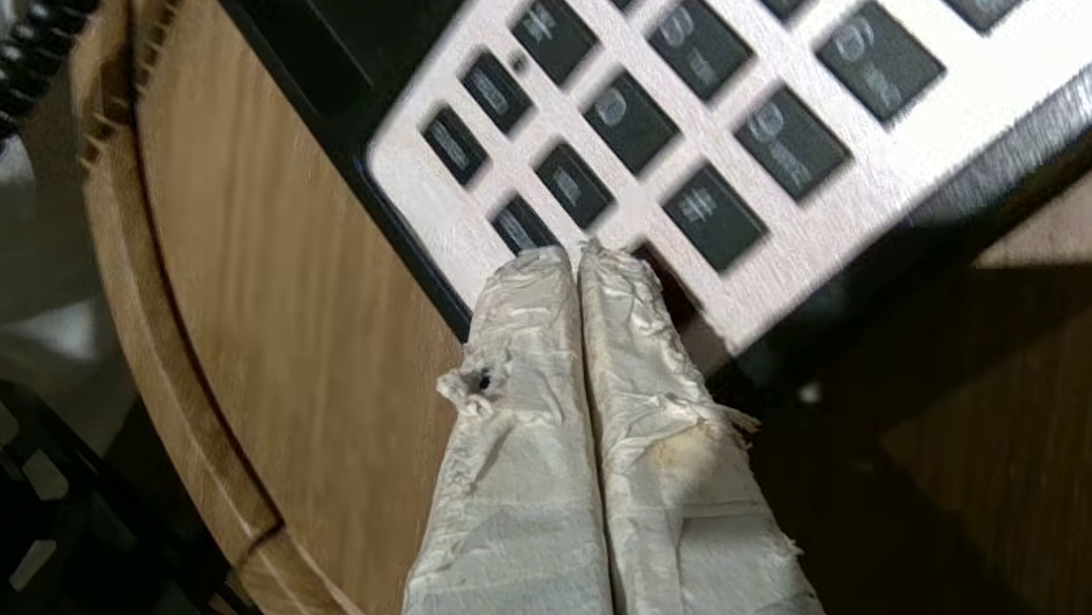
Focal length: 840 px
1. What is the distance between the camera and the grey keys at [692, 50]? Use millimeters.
124
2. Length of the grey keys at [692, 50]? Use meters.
0.014
